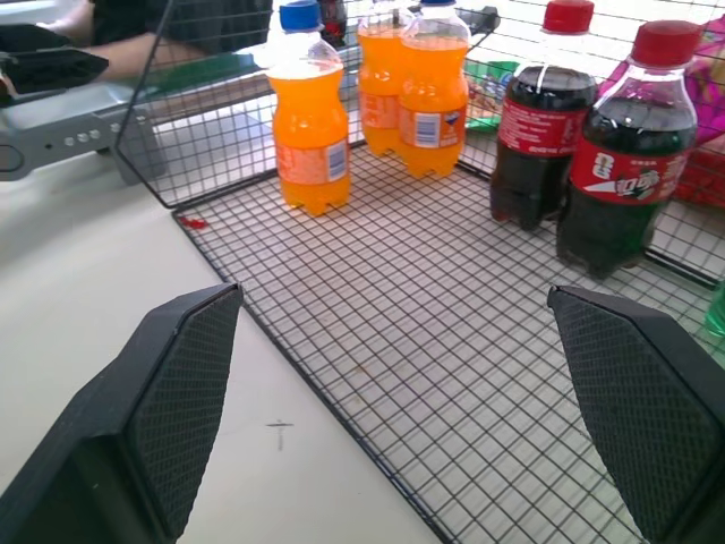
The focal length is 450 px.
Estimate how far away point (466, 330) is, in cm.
28.4
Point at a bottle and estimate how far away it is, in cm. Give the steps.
Pixel: (638, 136)
Endpoints: (584, 126), (684, 166)
Apparent size = √((684 - 584)² + (166 - 126)²) = 108 px
Real size ≈ 6.0 cm
Distance from the camera = focal length × real size / apparent size = 450 × 6.0 / 108 = 25.0 cm
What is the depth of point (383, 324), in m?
0.291
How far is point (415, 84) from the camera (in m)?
0.380
